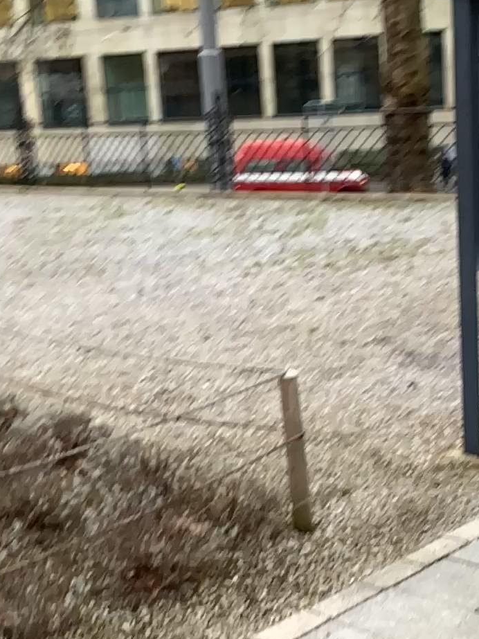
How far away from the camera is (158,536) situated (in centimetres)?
360

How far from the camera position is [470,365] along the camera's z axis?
4605 mm

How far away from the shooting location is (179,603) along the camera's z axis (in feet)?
11.2

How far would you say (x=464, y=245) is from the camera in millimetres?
4610

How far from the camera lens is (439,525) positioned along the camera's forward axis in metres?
3.92

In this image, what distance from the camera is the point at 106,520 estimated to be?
362 centimetres

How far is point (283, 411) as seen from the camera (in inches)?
160

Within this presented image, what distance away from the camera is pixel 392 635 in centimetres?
308
